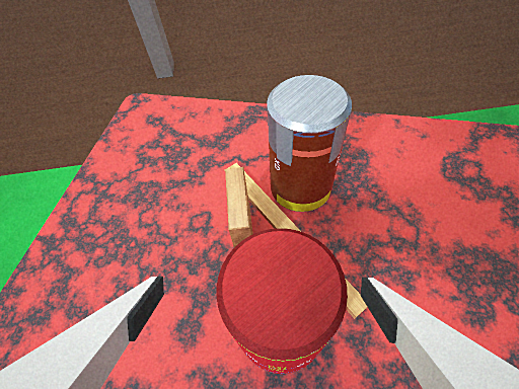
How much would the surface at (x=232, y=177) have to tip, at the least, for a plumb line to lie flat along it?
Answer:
Approximately 90°
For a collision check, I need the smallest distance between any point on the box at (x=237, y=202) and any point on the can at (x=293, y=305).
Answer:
Approximately 2 cm
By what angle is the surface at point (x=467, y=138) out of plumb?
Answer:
Approximately 90°
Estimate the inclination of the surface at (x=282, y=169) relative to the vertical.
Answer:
Approximately 0°
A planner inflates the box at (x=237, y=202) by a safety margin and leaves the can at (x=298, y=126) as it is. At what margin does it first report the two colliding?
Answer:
Approximately 3 cm
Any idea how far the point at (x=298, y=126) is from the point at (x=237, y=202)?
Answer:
Approximately 7 cm
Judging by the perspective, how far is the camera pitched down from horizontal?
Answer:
Approximately 56°
